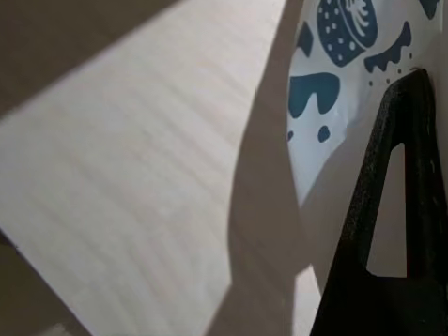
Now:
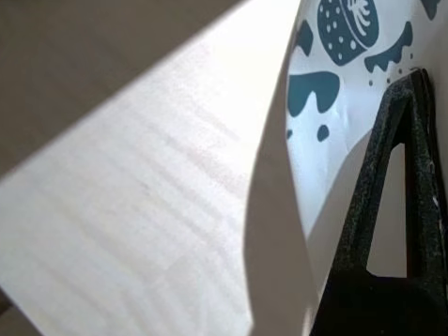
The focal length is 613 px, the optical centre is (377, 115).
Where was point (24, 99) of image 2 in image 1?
[26, 39]
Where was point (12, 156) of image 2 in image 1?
[13, 96]
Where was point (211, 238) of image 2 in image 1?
[213, 191]
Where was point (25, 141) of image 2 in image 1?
[26, 82]
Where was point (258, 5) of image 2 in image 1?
out of view
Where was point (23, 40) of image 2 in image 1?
out of view
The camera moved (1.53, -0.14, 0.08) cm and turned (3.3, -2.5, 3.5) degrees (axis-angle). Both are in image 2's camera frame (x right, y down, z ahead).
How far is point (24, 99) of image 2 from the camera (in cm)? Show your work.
Same point in image 1: (26, 39)
Lens distortion: small
Corrected for the turn = (26, 39) rotated by (-3.3, 2.5, -3.5) degrees = (59, 96)
Shift in x = 59 − 24 = 35 px
Pixels from centre = 59 − 377 = -318 px
Depth = (focal length × move right − pixels from centre × move ahead) / shift = (613 × 1.53 − (-318) × 0.08) / 35 = (937.89 − (-25.44)) / 35 = 963.33 / 35 = 27.5 cm
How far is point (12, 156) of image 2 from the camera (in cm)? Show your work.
Same point in image 1: (13, 96)
Lens distortion: small
Corrected for the turn = (13, 96) rotated by (-3.3, 2.5, -3.5) degrees = (49, 152)
Shift in x = 49 − 12 = 37 px
Pixels from centre = 49 − 377 = -328 px
Depth = (focal length × move right − pixels from centre × move ahead) / shift = (613 × 1.53 − (-328) × 0.08) / 37 = (937.89 − (-26.24)) / 37 = 964.13 / 37 = 26.1 cm
